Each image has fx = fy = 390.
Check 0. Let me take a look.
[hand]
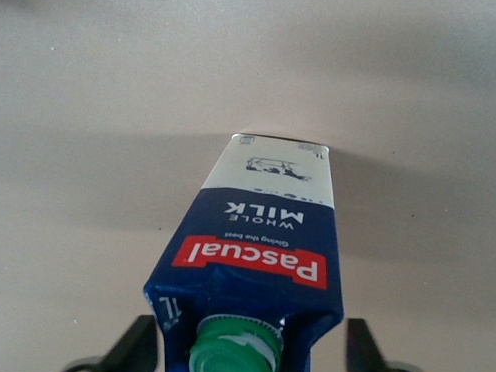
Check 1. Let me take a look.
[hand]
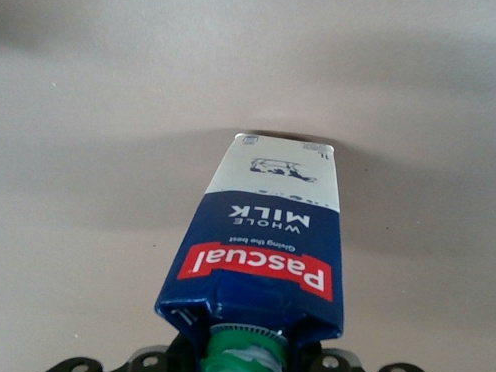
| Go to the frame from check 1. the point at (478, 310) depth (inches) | 14 |
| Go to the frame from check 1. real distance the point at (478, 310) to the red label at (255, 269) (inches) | 12 |
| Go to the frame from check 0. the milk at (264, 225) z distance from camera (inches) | 6 |
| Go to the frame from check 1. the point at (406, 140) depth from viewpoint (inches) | 12 |
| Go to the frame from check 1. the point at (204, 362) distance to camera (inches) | 5 |
